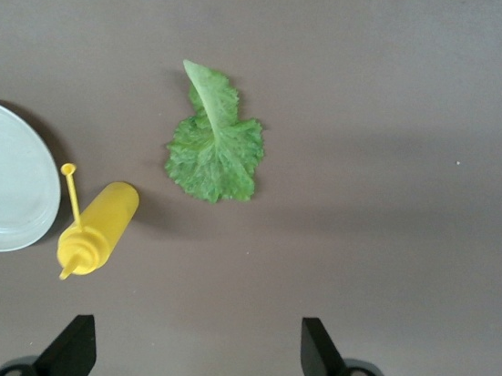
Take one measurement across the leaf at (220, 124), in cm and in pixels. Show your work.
Physical size: about 14.0 cm
Opposite edges: (205, 199), (229, 83)
Apparent size = sqrt((229 - 205)^2 + (199 - 83)^2) = 118 px
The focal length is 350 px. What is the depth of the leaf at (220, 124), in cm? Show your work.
Distance from the camera = focal length * physical size / apparent size = 350 * 14.0 / 118 = 41.5 cm
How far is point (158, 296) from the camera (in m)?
0.51
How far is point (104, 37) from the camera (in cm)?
39.0
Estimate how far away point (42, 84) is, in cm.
40.9
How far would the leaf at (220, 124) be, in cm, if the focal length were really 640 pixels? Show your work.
Distance from the camera = focal length * physical size / apparent size = 640 * 14.0 / 118 = 75.9 cm
